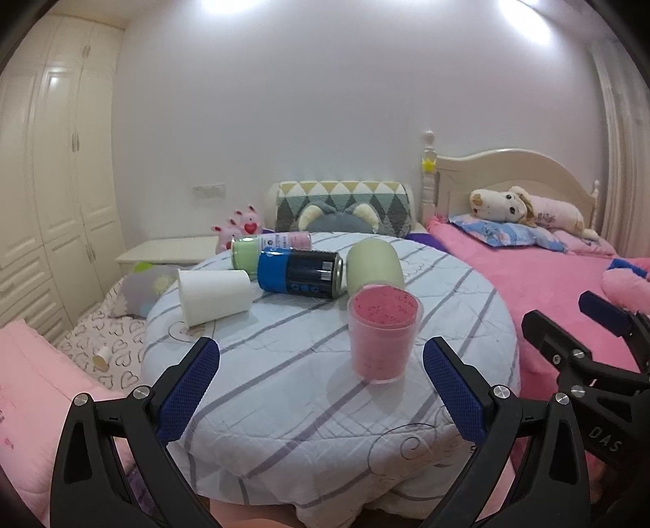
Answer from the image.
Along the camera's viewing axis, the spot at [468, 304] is 0.30 m out.
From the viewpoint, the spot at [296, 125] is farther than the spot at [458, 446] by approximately 1.06 m.
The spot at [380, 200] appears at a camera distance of 1.16 m.
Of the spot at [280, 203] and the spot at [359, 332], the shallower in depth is the spot at [359, 332].
